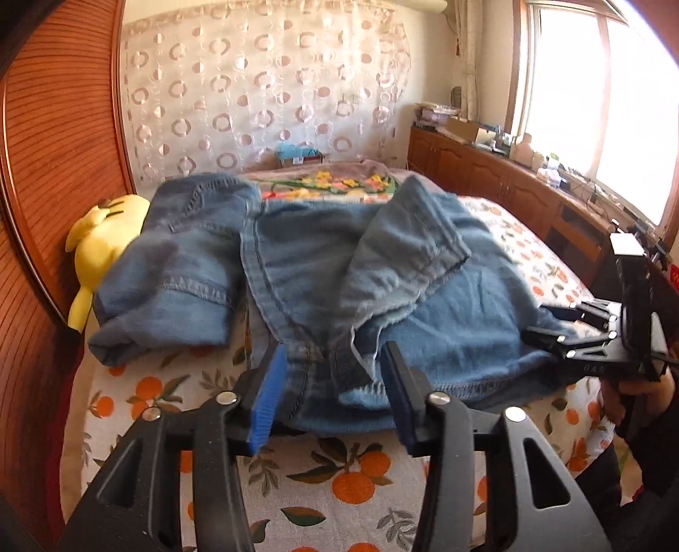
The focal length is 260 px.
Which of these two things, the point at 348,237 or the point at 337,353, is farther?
the point at 348,237

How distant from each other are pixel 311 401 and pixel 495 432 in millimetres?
95

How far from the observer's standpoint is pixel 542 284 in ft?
0.94

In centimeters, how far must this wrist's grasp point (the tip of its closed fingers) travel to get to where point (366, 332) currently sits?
2.8

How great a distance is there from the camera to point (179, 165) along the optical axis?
158.0 centimetres

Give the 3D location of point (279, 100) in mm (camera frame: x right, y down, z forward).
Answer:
(-397, -1339, 1541)

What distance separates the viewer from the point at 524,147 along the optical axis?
123.0 centimetres

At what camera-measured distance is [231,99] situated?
1.42 metres

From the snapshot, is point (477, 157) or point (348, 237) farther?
point (477, 157)

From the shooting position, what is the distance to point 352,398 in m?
0.12

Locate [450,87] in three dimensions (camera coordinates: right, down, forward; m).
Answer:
(1.070, -1.801, 1.708)

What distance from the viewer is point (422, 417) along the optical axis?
0.07 m

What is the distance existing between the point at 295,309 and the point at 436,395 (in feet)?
0.42

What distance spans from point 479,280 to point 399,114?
7.109 ft

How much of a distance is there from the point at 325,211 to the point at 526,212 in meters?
1.50

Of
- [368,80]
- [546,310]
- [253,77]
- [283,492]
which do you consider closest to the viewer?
[283,492]

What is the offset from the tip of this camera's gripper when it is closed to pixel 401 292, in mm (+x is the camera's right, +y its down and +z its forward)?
(46, -29, 44)

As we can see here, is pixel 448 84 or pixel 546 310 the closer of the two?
pixel 546 310

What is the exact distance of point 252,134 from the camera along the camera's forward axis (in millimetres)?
1648

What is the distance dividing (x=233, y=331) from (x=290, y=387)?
10.1 centimetres

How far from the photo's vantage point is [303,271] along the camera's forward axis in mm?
214

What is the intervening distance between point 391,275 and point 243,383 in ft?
0.43

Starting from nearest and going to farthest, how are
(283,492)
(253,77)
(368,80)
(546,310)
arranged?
(283,492) < (546,310) < (253,77) < (368,80)

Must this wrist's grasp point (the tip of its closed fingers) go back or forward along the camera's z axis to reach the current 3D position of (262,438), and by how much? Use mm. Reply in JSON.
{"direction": "back", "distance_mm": 58}

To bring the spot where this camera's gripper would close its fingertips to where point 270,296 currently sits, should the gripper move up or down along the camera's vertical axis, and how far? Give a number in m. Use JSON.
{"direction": "up", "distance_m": 0.026}

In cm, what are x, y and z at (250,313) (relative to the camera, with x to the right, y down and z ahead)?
(-6.1, 2.2, 18.7)

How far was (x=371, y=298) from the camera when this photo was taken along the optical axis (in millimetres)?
164
